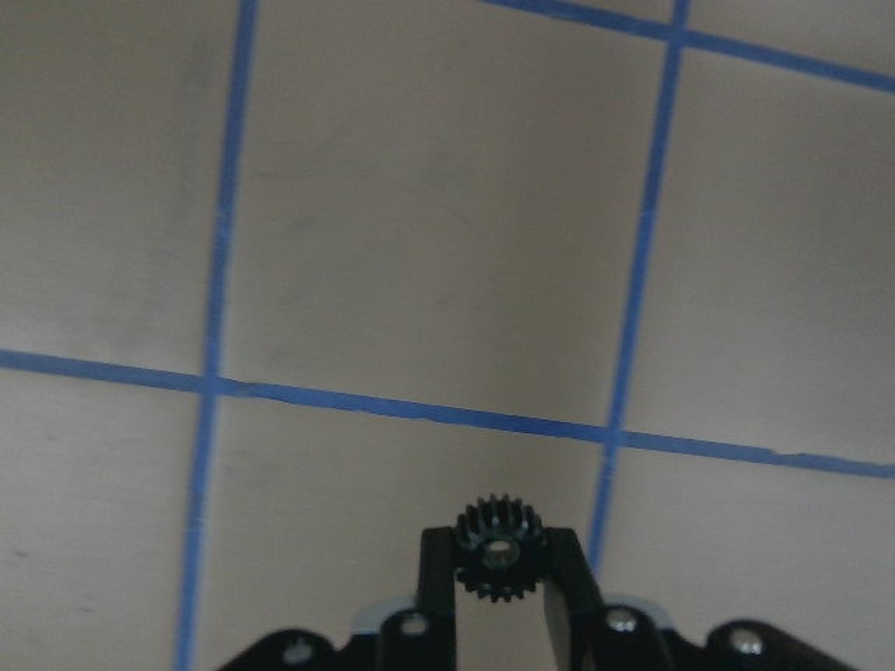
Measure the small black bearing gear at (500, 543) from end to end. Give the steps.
Physical size ≈ 2.3 cm
Endpoints: (500, 498), (500, 597)
Apparent size = 597 - 498 = 99 px
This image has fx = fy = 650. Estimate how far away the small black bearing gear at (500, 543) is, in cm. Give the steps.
Distance from the camera = focal length × physical size / apparent size = 650 × 2.3 / 99 = 15.1 cm
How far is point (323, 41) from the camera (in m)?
0.35
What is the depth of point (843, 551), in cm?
42.9
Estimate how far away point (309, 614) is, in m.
0.39
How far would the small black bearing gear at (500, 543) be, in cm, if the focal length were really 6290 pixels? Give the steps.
Distance from the camera = focal length × physical size / apparent size = 6290 × 2.3 / 99 = 146.1 cm
